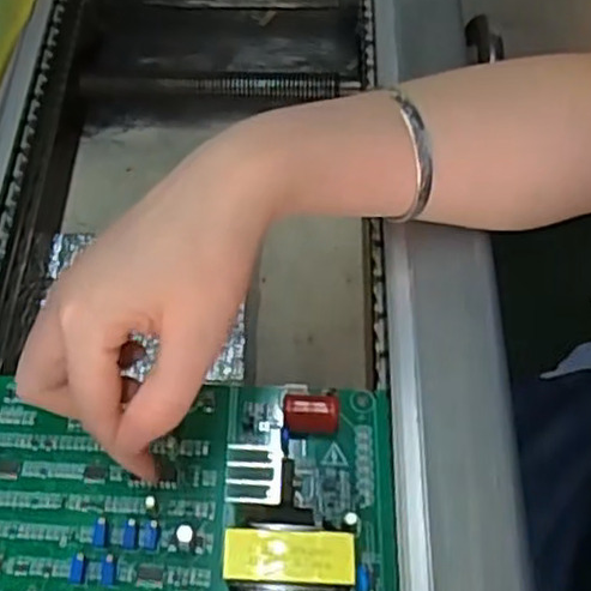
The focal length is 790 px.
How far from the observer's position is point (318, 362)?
1.527 feet

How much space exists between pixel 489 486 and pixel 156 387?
0.133 metres

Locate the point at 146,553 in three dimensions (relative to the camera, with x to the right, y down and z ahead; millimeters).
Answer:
(-58, 98, 313)

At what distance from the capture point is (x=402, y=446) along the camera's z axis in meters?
0.334

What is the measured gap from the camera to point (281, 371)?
46.2 centimetres

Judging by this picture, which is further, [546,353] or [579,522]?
[546,353]

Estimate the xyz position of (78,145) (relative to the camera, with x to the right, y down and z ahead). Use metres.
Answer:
(-0.149, -0.103, 0.525)

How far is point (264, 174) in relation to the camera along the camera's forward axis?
290mm

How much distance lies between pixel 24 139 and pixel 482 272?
243 mm

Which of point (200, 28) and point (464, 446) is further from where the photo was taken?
point (200, 28)

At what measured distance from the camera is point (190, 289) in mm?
279

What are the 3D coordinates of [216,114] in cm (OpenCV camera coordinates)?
(-5.4, -12.4, 53.1)

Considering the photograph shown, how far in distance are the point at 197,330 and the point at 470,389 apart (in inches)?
4.85

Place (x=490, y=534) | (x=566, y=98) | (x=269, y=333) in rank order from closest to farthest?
1. (x=490, y=534)
2. (x=566, y=98)
3. (x=269, y=333)

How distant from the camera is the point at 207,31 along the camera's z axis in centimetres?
58.2

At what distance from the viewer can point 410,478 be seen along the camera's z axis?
32.5cm

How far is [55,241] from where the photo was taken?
48.3 centimetres

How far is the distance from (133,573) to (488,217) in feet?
0.684

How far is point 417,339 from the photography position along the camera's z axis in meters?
0.347

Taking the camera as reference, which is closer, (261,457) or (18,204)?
(261,457)

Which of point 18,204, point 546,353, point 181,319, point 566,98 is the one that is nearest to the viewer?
point 181,319

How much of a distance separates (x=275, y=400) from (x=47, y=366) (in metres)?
0.097
